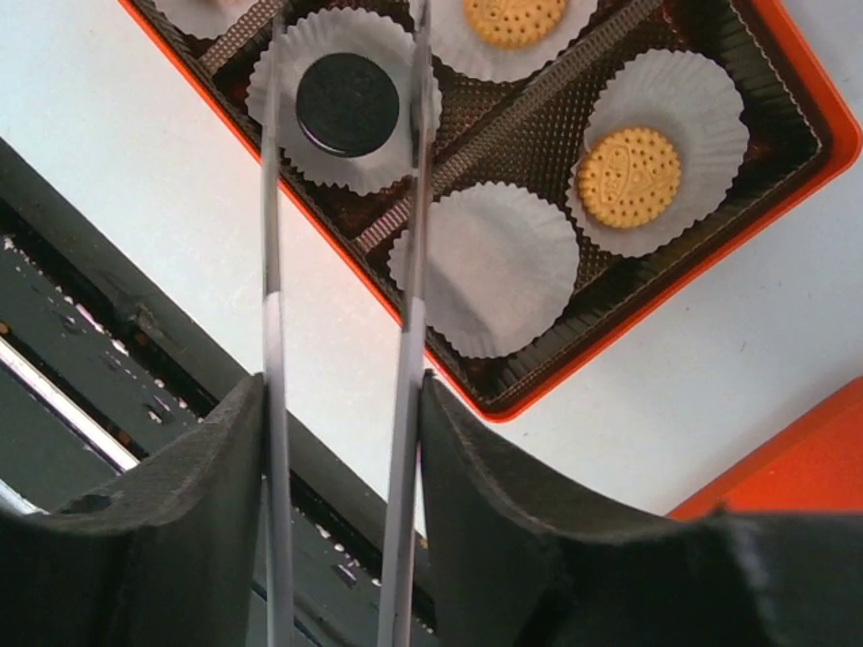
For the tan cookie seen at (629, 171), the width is 2.0 inches.
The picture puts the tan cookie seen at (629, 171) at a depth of 11.2 inches.
